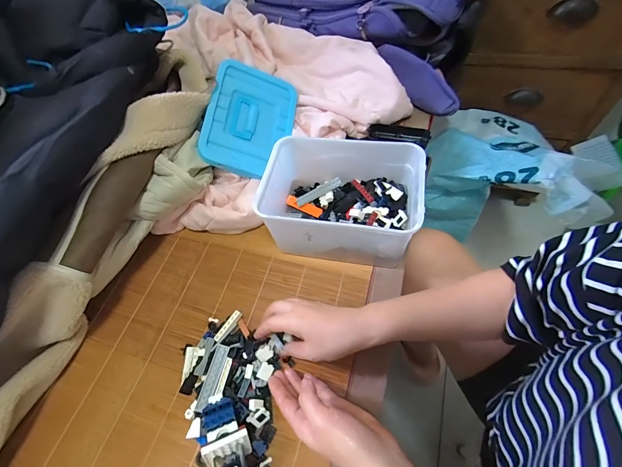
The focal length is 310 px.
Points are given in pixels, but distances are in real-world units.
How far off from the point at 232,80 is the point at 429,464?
865 millimetres

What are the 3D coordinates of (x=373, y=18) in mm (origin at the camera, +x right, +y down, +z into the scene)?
(119, -406, 582)

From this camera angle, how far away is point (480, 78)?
67.9cm

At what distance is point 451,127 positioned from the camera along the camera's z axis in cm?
67.0

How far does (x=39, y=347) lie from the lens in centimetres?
40.2

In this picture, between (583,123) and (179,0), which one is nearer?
(583,123)

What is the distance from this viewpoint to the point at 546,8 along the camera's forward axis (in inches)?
21.53

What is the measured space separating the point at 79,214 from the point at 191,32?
0.517 meters

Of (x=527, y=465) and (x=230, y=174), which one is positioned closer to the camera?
(x=527, y=465)

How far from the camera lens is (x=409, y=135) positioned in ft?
1.862

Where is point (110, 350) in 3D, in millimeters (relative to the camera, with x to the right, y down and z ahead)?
(-287, 167, 439)

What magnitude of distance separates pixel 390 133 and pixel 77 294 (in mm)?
548

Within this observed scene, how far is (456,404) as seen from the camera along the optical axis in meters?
0.706

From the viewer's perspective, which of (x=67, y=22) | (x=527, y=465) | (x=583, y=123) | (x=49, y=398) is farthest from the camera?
(x=583, y=123)

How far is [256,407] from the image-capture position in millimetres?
367

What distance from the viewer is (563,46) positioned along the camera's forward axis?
583 mm

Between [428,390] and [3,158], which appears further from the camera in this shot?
[428,390]

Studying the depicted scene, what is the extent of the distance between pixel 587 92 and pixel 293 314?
30.35 inches

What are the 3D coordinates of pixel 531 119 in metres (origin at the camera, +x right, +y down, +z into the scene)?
(0.522, -0.271, 0.732)

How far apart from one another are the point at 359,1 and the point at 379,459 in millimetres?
727

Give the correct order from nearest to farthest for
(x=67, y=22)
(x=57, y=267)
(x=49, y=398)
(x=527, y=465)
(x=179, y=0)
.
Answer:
(x=527, y=465) → (x=57, y=267) → (x=49, y=398) → (x=67, y=22) → (x=179, y=0)

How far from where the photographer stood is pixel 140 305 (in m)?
0.466

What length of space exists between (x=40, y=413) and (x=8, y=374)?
78 mm
